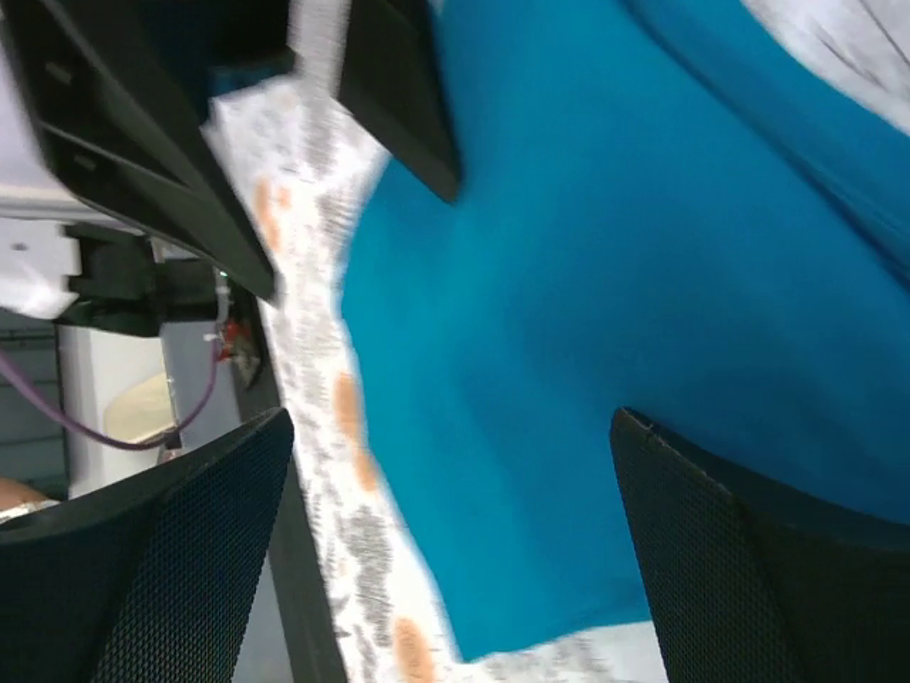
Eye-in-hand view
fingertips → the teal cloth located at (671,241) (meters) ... 0.07
